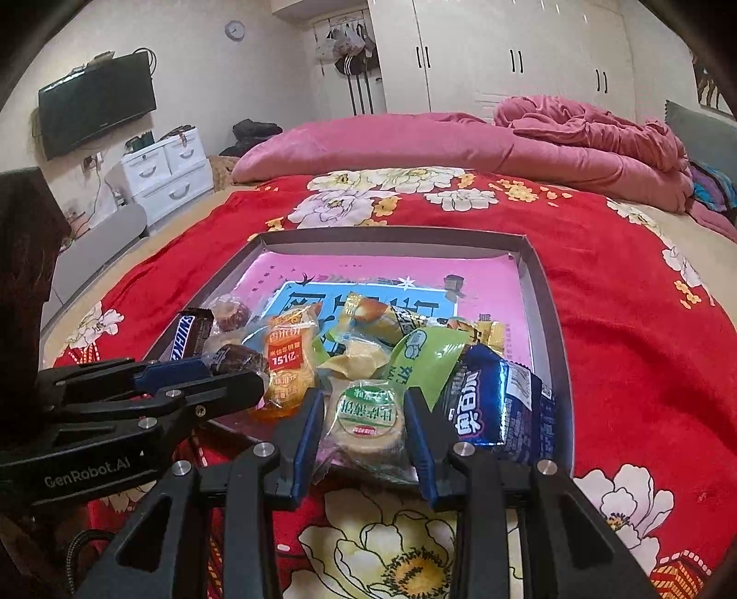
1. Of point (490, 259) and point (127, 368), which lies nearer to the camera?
point (127, 368)
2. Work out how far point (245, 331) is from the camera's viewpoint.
0.194 meters
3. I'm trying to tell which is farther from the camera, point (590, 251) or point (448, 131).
point (448, 131)
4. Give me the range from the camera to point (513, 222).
0.284 meters
